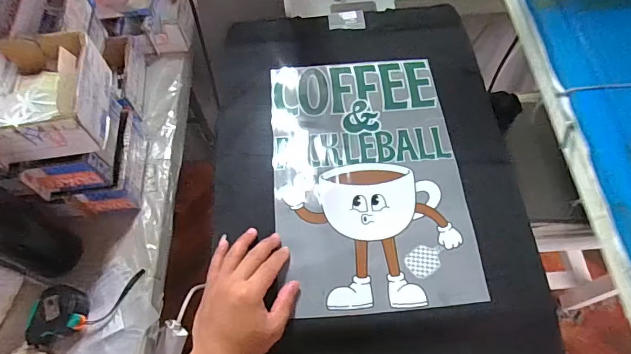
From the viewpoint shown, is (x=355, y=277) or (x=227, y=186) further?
(x=227, y=186)

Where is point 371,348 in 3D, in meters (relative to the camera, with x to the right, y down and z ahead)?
(0.067, 0.203, 0.488)

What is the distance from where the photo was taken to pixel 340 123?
23.79 inches

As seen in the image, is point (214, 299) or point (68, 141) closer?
point (214, 299)

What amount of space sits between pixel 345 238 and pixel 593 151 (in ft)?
0.943

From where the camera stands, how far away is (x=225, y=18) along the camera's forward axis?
37.98 inches

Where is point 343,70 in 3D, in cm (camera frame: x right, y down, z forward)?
(4.4, -16.8, 65.0)

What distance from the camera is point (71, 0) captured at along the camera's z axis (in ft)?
2.068

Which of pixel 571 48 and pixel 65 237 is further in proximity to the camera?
pixel 65 237

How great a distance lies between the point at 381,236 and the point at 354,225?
0.119ft

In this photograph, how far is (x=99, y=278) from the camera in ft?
2.099

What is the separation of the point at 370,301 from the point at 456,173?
0.207m

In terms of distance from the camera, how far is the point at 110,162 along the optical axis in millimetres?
635

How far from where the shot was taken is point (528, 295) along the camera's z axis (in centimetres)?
48.1

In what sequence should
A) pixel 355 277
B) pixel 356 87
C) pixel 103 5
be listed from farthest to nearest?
1. pixel 103 5
2. pixel 356 87
3. pixel 355 277

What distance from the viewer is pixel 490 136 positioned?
57.6 centimetres

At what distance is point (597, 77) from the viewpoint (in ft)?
1.540

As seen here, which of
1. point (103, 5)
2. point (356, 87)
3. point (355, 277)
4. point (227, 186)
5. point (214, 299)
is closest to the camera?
point (214, 299)

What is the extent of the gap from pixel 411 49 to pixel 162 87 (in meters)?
0.496

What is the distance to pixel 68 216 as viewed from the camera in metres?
0.654

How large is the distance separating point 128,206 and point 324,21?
18.19 inches

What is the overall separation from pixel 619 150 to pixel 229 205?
44.8 cm

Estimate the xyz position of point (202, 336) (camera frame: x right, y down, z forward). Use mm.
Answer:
(-118, 168, 434)
